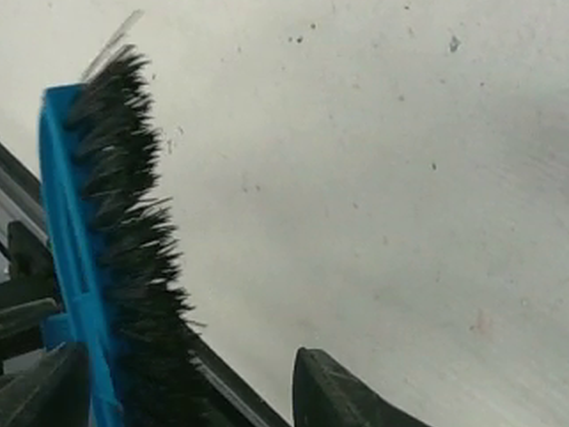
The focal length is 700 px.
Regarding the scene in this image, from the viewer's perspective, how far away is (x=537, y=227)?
260mm

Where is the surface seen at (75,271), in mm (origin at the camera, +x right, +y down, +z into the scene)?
(-49, 14, 158)

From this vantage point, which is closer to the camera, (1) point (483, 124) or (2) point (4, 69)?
(1) point (483, 124)

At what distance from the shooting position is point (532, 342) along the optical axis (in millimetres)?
269

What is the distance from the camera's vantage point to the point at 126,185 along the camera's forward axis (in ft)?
0.470

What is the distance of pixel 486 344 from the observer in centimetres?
28.4

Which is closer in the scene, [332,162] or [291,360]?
[332,162]

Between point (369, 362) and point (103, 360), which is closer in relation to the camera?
point (103, 360)

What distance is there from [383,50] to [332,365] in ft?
0.644

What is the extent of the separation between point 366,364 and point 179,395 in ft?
0.689

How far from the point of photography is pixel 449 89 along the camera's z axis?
277mm

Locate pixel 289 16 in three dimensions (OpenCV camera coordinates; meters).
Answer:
(0.002, -0.090, 0.330)

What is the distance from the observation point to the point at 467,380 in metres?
0.294

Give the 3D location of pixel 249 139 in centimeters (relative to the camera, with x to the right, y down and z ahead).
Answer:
(-1.9, -3.8, 36.7)

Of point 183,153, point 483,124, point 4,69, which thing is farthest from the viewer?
point 4,69

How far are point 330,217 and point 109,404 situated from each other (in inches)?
7.70

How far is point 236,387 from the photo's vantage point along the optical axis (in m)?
0.423

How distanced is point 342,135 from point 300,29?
53 millimetres

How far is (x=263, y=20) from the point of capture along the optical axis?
343mm

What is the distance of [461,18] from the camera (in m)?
0.267

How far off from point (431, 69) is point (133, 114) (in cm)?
16.6

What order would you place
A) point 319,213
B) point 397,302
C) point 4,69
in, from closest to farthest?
point 397,302 → point 319,213 → point 4,69

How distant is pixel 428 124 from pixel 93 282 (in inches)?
6.93
